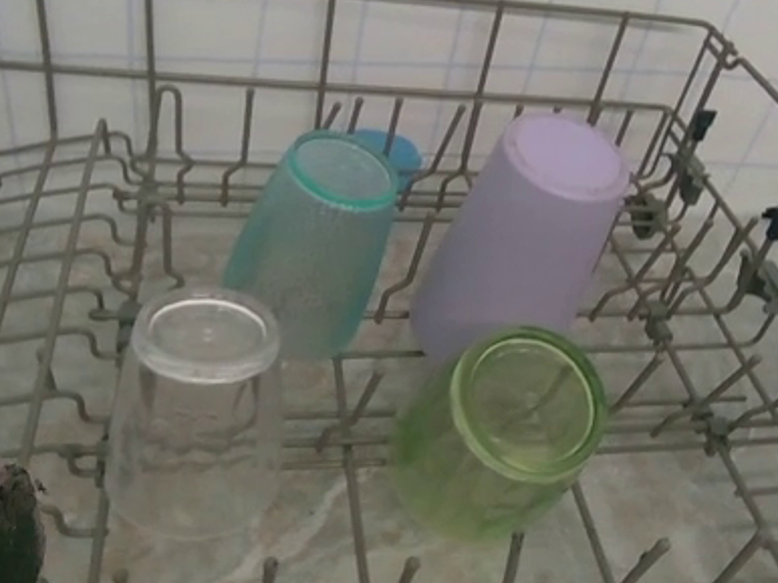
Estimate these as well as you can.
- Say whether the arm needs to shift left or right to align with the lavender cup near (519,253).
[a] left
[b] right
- b
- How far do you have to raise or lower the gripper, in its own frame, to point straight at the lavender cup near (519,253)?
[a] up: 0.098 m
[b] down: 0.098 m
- b
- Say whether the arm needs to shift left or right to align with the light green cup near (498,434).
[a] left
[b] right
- b
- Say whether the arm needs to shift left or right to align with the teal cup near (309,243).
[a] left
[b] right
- a
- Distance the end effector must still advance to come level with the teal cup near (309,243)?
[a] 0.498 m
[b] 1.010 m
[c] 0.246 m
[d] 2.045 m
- c
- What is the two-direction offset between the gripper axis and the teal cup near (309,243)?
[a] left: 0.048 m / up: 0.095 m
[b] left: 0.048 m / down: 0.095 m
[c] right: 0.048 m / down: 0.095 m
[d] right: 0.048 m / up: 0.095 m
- b
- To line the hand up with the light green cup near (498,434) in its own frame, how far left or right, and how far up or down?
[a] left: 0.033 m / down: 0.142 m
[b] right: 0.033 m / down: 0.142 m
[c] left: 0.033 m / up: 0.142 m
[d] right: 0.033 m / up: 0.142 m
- b
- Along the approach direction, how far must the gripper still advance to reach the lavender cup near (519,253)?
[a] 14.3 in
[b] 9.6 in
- b
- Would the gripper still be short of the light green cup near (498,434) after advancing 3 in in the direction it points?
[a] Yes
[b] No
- a
